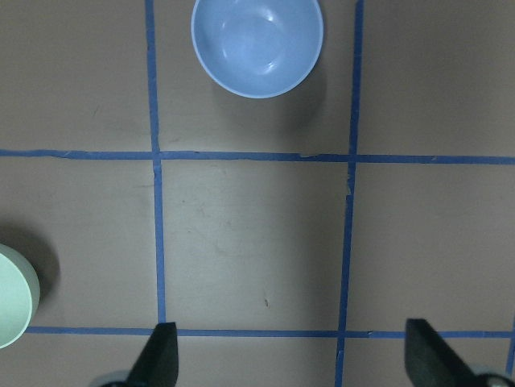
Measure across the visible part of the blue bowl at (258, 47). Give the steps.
Real span ≈ 13.0 cm
Opposite edges: (195, 49), (320, 49)
Span in pixels = 320 − 195 = 125 px
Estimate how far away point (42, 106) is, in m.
0.445
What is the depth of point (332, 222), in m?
0.478
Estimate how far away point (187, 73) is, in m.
0.441
